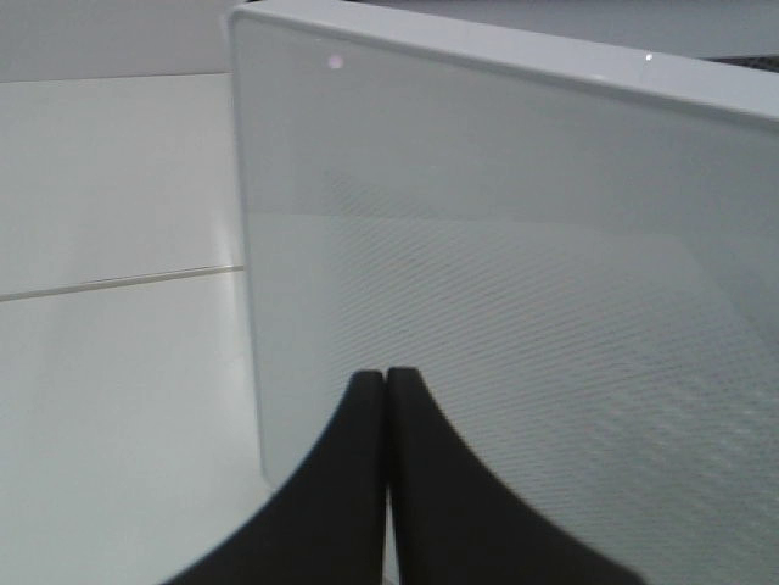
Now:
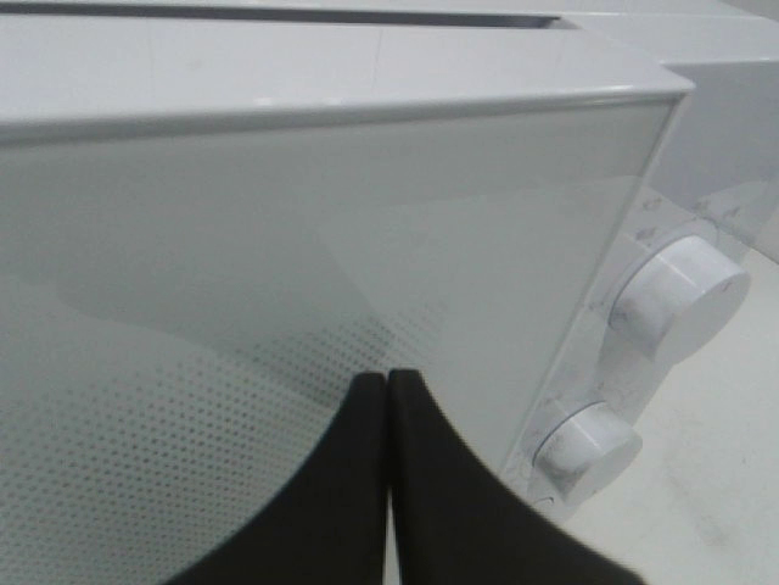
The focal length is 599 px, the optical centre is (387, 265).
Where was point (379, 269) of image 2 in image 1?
out of view
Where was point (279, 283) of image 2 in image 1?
out of view
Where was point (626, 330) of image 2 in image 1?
out of view
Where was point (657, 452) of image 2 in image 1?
out of view
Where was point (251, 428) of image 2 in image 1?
out of view
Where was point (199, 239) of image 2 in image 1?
out of view
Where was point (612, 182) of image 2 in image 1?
out of view
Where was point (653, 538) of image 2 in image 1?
out of view
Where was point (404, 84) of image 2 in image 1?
out of view
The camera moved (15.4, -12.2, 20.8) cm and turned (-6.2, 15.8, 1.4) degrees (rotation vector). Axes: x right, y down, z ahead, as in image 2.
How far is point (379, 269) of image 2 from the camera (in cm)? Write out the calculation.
Same point in image 1: out of view, so can't triangulate
Depth ≈ 10.8 cm
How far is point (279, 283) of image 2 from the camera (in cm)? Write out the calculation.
Same point in image 1: out of view, so can't triangulate
Depth ≈ 9.9 cm
